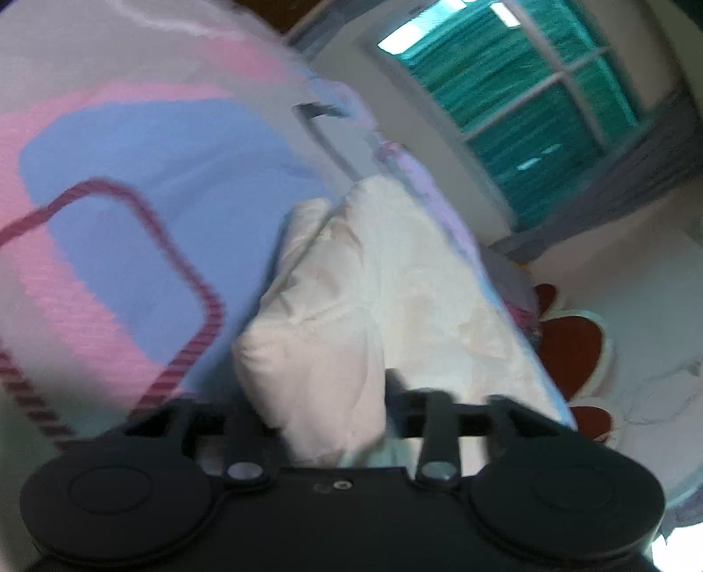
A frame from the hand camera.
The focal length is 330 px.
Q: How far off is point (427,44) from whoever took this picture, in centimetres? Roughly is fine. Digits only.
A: 150
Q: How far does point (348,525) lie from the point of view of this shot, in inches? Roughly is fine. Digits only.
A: 2
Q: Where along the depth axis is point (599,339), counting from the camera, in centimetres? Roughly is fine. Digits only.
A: 138
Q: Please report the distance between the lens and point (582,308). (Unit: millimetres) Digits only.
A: 1688
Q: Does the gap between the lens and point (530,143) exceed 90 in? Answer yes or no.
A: no
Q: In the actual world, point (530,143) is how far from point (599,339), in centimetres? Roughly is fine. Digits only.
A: 123
